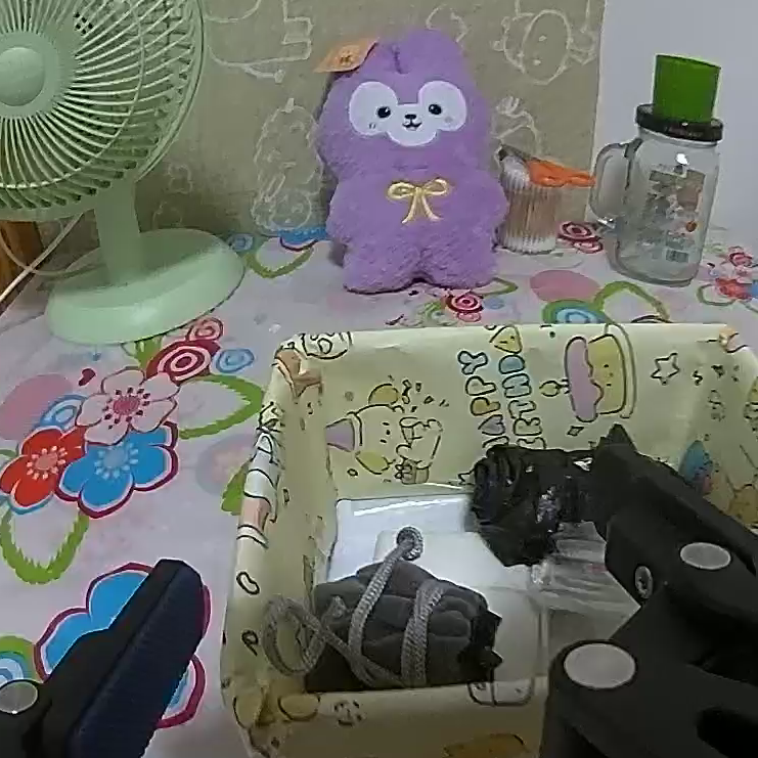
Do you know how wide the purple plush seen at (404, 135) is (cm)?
12.3 centimetres.
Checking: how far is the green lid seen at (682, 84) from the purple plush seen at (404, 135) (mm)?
216 millimetres.
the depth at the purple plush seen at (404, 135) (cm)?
44.2 centimetres.
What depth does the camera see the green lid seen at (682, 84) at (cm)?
40.7 centimetres.
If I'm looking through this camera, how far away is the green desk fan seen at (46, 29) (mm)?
254 millimetres.
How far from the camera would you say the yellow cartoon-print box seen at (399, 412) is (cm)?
26.1 centimetres.
